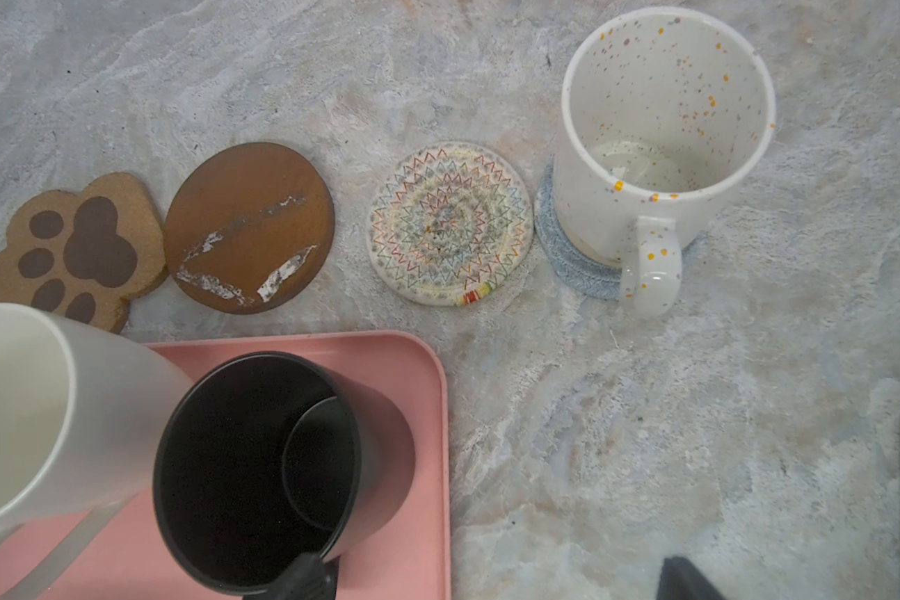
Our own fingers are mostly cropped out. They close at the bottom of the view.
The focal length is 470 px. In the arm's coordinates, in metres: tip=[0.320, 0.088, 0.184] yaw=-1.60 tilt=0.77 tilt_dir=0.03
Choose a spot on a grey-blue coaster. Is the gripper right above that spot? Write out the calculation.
Grey-blue coaster: at (589, 276)
Where the gripper would land: (518, 515)
Error right in the image: about 0.045 m
Error up in the image: about 0.129 m
Image right, in the arm's axes = (cos(yaw), sin(yaw)) = (cos(-1.60), sin(-1.60)) = (-0.029, -1.000)
Image up, in the arm's axes = (-sin(yaw), cos(yaw)) = (1.000, -0.029)
Move = error right * image right + error up * image up = 0.045 * (-0.029, -1.000) + 0.129 * (1.000, -0.029) = (0.128, -0.049) m
Goal = tip + move = (0.320, 0.088) + (0.128, -0.049) = (0.448, 0.039) m
Distance to move = sqrt(0.128^2 + (-0.049)^2) = 0.137 m
Lined up (within 0.02 m)? 0.137 >= 0.02, so no
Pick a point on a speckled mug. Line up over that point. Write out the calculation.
Speckled mug: at (668, 85)
Where the gripper would land: (518, 515)
Error right in the image: about 0.083 m
Error up in the image: about 0.205 m
Image right, in the arm's axes = (cos(yaw), sin(yaw)) = (cos(-1.60), sin(-1.60)) = (-0.029, -1.000)
Image up, in the arm's axes = (-sin(yaw), cos(yaw)) = (1.000, -0.029)
Move = error right * image right + error up * image up = 0.083 * (-0.029, -1.000) + 0.205 * (1.000, -0.029) = (0.203, -0.089) m
Goal = tip + move = (0.320, 0.088) + (0.203, -0.089) = (0.523, -0.001) m
Distance to move = sqrt(0.203^2 + (-0.089)^2) = 0.222 m
Lined up before the move (within 0.02 m)? 0.222 >= 0.02, so no
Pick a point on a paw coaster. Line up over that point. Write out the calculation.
Paw coaster: at (78, 261)
Where the gripper would land: (518, 515)
Error right in the image: about -0.291 m
Error up in the image: about 0.147 m
Image right, in the arm's axes = (cos(yaw), sin(yaw)) = (cos(-1.60), sin(-1.60)) = (-0.029, -1.000)
Image up, in the arm's axes = (-sin(yaw), cos(yaw)) = (1.000, -0.029)
Move = error right * image right + error up * image up = -0.291 * (-0.029, -1.000) + 0.147 * (1.000, -0.029) = (0.155, 0.287) m
Goal = tip + move = (0.320, 0.088) + (0.155, 0.287) = (0.475, 0.375) m
Distance to move = sqrt(0.155^2 + 0.287^2) = 0.326 m
Lined up before the move (within 0.02 m)? 0.326 >= 0.02, so no
